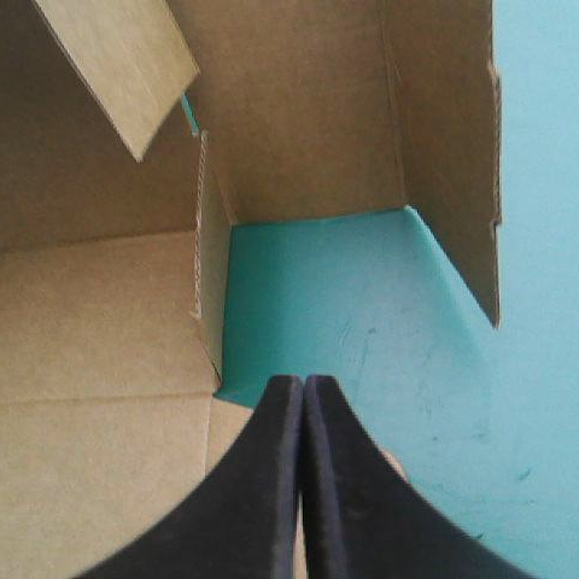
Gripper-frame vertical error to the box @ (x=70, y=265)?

5.2 centimeters down.

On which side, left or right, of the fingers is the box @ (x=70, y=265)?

Left.

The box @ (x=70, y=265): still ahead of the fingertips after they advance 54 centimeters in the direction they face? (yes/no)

No.

